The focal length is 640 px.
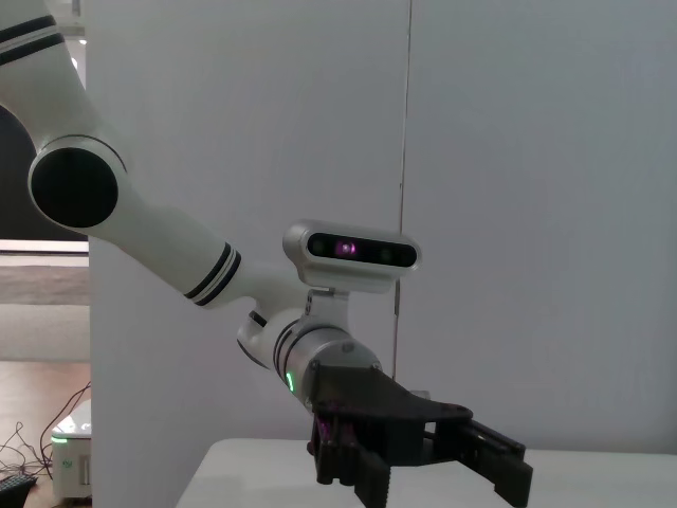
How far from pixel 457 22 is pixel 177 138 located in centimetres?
35.8

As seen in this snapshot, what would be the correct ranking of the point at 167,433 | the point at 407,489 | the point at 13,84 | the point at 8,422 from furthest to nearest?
the point at 8,422 → the point at 167,433 → the point at 407,489 → the point at 13,84

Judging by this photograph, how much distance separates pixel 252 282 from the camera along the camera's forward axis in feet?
1.687

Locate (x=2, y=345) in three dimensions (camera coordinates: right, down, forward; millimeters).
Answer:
(-2008, 520, 3788)

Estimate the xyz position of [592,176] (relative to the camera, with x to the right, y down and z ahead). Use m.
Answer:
(0.300, -0.098, 0.782)

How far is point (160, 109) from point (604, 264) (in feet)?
1.872

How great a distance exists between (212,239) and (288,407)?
37.4 cm

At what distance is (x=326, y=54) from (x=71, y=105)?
0.371 metres

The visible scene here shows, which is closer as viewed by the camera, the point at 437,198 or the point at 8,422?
the point at 437,198

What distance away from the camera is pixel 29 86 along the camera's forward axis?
438 millimetres

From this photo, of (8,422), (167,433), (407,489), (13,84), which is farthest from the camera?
(8,422)

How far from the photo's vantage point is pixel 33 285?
526.9 centimetres

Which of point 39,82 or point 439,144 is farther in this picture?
point 439,144

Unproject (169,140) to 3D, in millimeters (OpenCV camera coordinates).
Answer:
(-210, -140, 770)

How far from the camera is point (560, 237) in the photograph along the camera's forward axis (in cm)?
79.0

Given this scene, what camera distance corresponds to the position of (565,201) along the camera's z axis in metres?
0.785

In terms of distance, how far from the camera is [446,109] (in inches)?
30.24

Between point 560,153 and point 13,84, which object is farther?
point 560,153

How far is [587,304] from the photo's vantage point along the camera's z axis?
2.626 feet

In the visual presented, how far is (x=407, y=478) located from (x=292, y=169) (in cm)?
37.8

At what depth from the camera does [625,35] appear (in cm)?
76.3

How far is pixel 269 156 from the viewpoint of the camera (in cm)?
77.2

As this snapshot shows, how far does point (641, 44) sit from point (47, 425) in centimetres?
277.3
